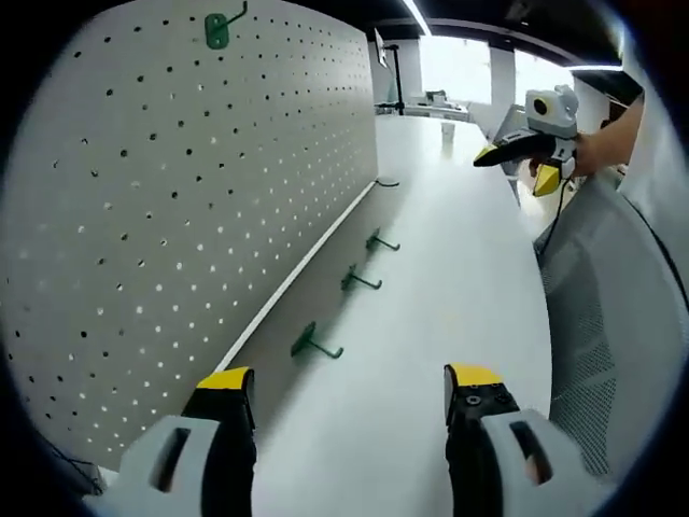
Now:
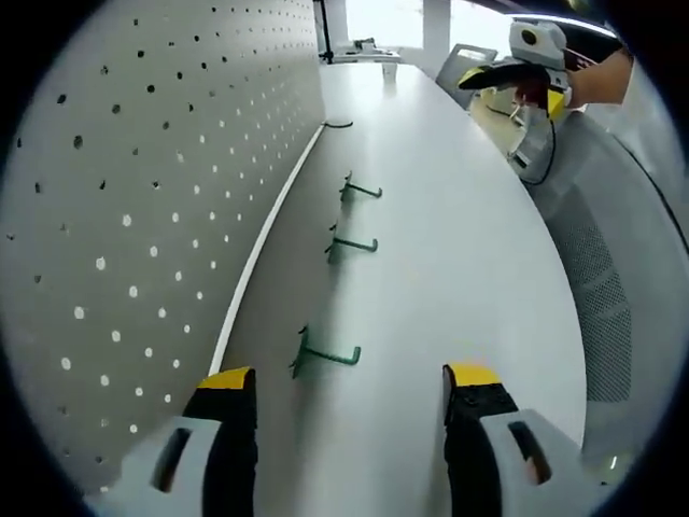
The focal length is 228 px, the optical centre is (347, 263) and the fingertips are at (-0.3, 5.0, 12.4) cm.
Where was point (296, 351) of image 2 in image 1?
[301, 340]
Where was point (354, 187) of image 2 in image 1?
[378, 240]
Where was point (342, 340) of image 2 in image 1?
[334, 341]
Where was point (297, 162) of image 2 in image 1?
[342, 213]
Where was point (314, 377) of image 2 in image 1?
[306, 359]
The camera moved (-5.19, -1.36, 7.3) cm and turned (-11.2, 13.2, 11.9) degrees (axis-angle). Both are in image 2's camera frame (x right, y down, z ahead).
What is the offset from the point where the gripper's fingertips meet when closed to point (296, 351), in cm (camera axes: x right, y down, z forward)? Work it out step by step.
Same point in image 1: (301, 340)
Lens distortion: small
Without the rotation = (301, 340) rotated by (11.2, -13.2, -11.9) degrees = (260, 310)
Disparity in y = 310 − 351 = -41 px
Pixels from centre = 310 − 263 = 47 px
Depth = (focal length × move down − pixels from centre × move ahead) / disparity = (228 × (-1.36) − 47 × 7.3) / (-41) = (-310.08 − 343.1) / (-41) = -653.18 / (-41) = 15.9 cm
Right of the camera ≈ -3.8 cm
Down from the camera ≈ 6.6 cm
From the fingertips = (right, down, depth) − fingertips = (-3.8, 6.6, 15.9) − (-0.3, 5.0, 12.4) = (-3.5, 1.6, 3.5) cm
Would the fingertips close on that exact spot? no
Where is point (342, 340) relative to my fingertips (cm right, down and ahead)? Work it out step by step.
Same point in image 1: (334, 341)
Lens distortion: small
Without the rotation = (334, 341) rotated by (11.2, -13.2, -11.9) degrees = (294, 302)
Disparity in x = 294 − 342 = -48 px
Pixels from centre = 294 − 347 = -53 px
Depth = (focal length × move right − pixels from centre × move ahead) / disparity = (228 × (-5.19) − (-53) × 7.3) / (-48) = (-1183.32 − (-386.9)) / (-48) = -796.42 / (-48) = 16.6 cm
Right of the camera ≈ -0.3 cm
Down from the camera ≈ 5.8 cm
From the fingertips = (right, down, depth) − fingertips = (-0.3, 5.8, 16.6) − (-0.3, 5.0, 12.4) = (0.0, 0.8, 4.2) cm
Would the fingertips close on that exact spot? no
